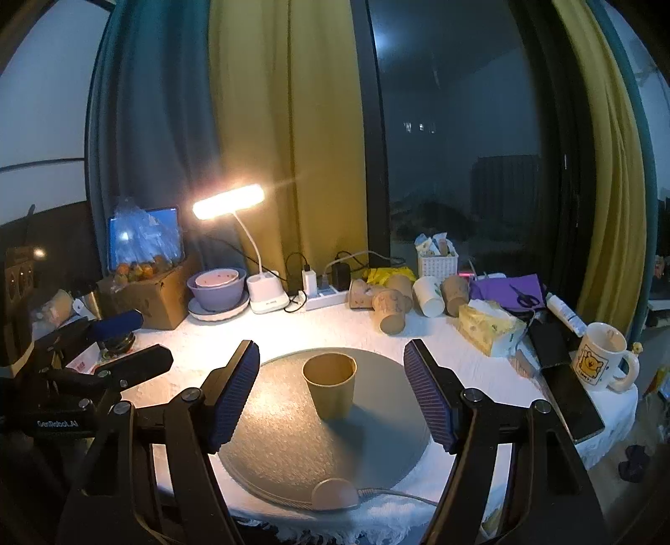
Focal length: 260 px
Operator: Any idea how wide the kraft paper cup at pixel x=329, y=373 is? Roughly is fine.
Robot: Somewhere near 6 cm.
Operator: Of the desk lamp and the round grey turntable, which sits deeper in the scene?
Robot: The desk lamp is deeper.
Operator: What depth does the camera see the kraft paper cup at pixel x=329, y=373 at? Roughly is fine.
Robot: The kraft paper cup at pixel x=329, y=373 sits about 34 cm away.
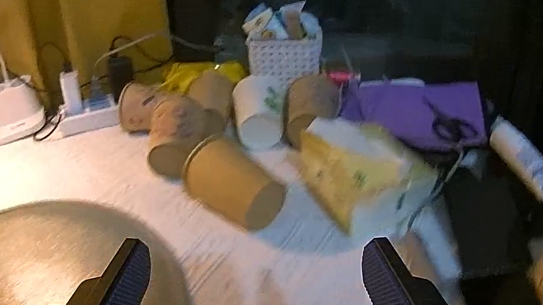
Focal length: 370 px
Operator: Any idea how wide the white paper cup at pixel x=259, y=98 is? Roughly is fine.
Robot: Somewhere near 6 cm.
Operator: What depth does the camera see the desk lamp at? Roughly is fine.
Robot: The desk lamp sits about 51 cm away.
